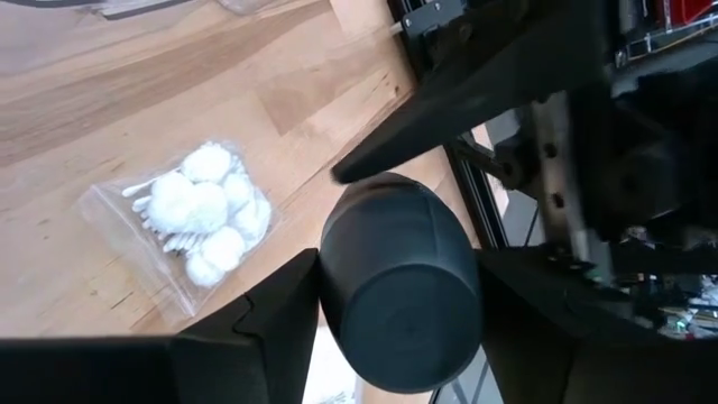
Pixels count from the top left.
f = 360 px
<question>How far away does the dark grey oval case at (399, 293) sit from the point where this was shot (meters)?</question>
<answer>0.075m</answer>
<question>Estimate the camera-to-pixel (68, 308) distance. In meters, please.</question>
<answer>0.197m</answer>
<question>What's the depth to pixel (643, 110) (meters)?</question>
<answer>0.120m</answer>
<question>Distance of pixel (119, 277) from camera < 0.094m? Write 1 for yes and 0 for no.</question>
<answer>0</answer>
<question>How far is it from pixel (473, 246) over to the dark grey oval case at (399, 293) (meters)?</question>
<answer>0.567m</answer>
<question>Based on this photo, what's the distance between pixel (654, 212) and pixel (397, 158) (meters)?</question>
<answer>0.092m</answer>
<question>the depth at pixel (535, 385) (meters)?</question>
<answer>0.070m</answer>
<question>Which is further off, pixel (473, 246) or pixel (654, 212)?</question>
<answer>Pixel (473, 246)</answer>
